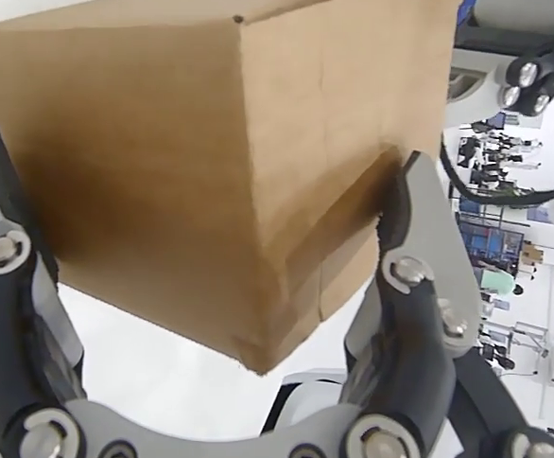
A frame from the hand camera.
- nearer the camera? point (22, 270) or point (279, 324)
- Point (22, 270).
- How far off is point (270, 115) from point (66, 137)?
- 5.0 centimeters.
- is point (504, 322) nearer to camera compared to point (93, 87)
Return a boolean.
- False
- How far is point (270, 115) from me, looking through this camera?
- 7.9 centimeters.
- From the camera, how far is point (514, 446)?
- 8.0 centimeters.
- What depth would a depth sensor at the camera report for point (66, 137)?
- 9.6 centimeters.
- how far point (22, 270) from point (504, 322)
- 790.9 centimeters.
